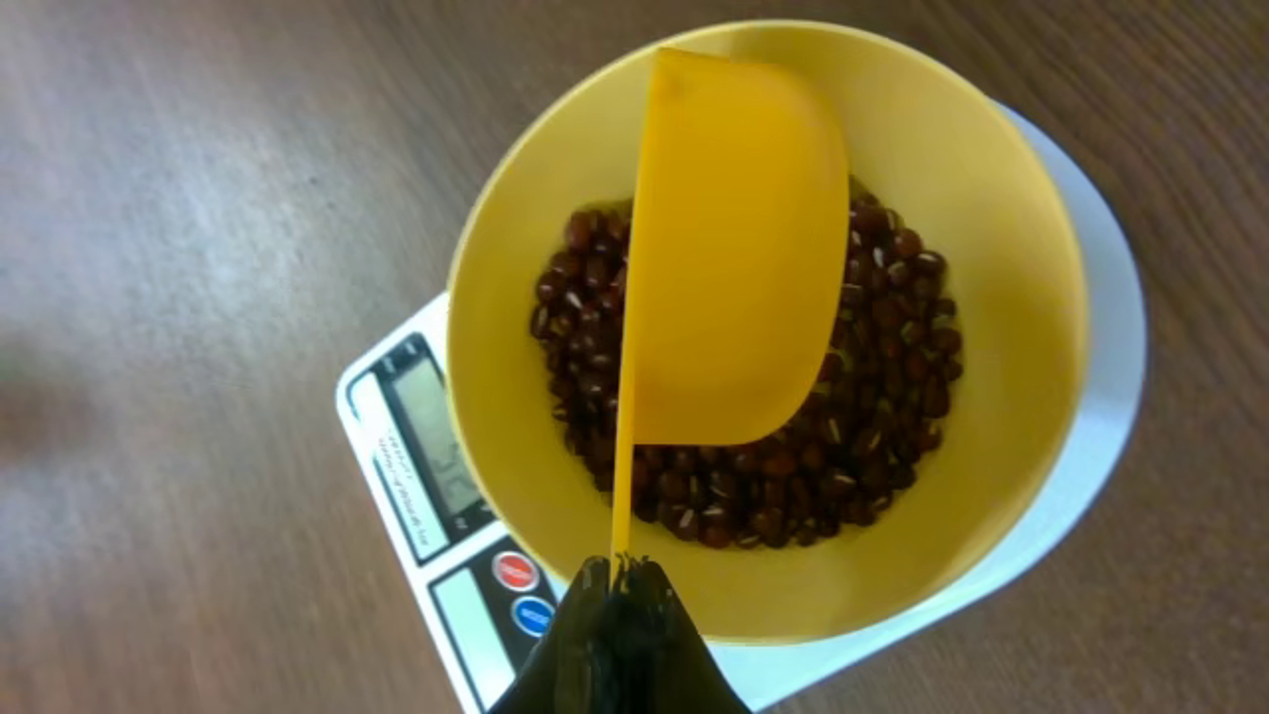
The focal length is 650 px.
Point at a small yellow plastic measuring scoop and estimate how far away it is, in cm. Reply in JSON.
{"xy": [742, 195], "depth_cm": 9.9}
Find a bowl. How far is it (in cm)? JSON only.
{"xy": [944, 159], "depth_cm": 13.0}
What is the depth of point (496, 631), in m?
0.192
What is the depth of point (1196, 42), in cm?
18.3
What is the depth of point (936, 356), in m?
0.145
